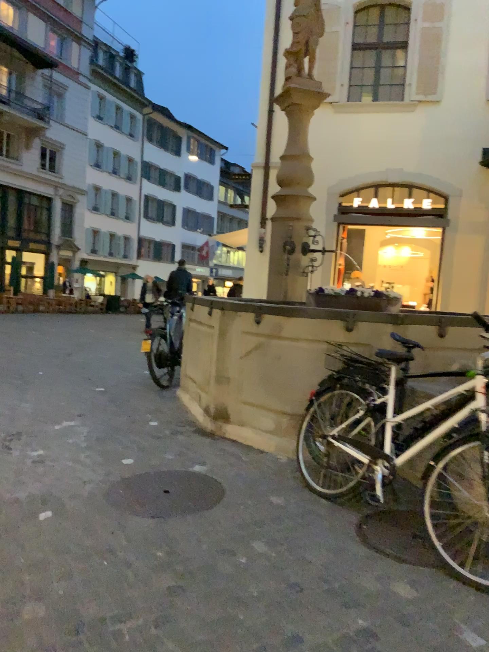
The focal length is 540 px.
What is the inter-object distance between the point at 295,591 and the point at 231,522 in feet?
2.17

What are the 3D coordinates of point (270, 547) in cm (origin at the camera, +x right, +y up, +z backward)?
(13, -110, -261)

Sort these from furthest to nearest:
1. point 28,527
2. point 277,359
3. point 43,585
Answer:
point 277,359 → point 28,527 → point 43,585

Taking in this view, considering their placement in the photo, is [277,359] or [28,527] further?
[277,359]

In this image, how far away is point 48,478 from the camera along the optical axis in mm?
3379

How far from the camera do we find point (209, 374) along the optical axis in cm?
454

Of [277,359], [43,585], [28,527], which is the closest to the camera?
[43,585]

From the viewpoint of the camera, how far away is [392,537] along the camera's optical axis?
108 inches

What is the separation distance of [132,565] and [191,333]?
256cm

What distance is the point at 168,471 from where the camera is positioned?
3.55m

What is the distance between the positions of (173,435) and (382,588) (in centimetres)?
235

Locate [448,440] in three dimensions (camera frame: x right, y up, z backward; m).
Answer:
(1.06, -0.63, -2.80)

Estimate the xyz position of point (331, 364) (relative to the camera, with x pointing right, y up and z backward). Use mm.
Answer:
(616, -319, -3809)

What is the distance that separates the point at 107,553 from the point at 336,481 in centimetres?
144

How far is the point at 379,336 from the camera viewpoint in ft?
12.7

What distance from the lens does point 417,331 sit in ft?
12.9

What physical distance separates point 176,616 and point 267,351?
91.2 inches

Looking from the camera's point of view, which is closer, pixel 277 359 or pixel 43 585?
pixel 43 585

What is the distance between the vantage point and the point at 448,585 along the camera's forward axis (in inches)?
92.1

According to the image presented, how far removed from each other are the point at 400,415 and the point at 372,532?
0.64m

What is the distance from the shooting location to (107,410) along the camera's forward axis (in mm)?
4992

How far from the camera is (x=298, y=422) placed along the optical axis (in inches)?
156
